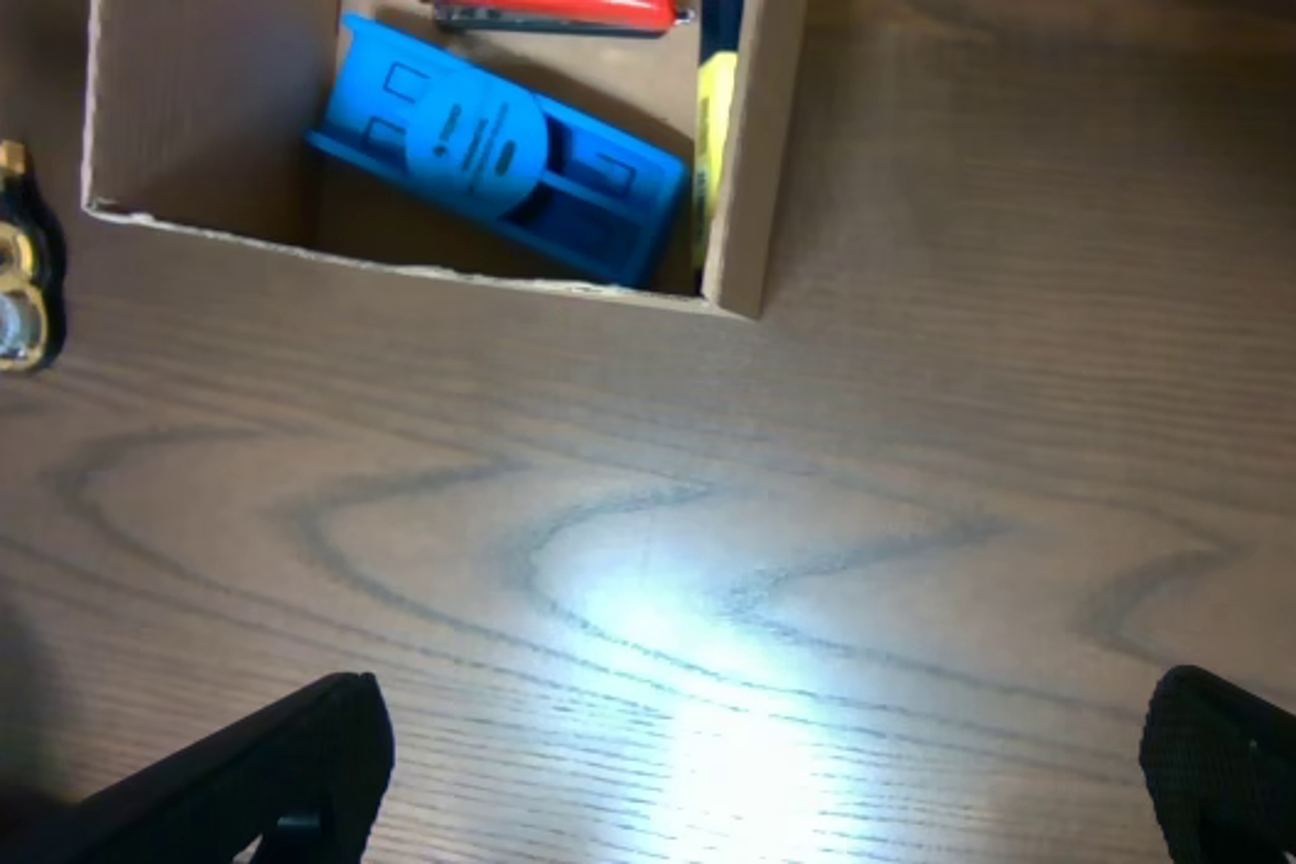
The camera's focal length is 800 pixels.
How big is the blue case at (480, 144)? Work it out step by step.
Real span: about 14.5 cm
Edge pixels: (339, 78), (668, 234)
Span in the image = sqrt((668 - 339)^2 + (234 - 78)^2) = 364 px
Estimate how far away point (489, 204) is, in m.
0.288
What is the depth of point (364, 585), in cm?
34.0
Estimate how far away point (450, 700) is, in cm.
34.2
